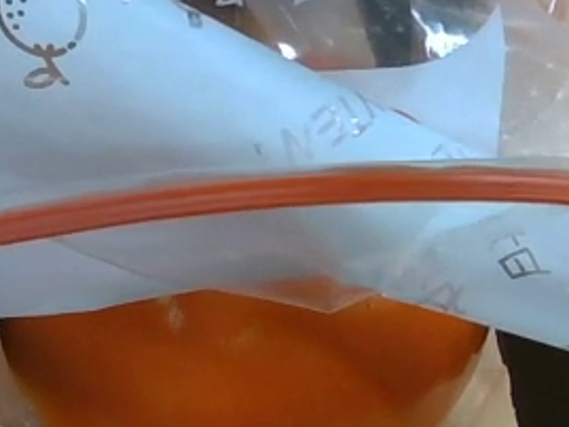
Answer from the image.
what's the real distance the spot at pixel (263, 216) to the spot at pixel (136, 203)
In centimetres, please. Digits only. 1.2
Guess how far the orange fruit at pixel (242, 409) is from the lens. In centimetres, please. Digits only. 10.7
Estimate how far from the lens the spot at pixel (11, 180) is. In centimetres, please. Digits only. 8.4
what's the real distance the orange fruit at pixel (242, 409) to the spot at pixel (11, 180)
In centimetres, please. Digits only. 4.3
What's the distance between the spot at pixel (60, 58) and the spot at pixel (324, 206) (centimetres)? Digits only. 2.9
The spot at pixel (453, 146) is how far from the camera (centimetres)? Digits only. 8.7
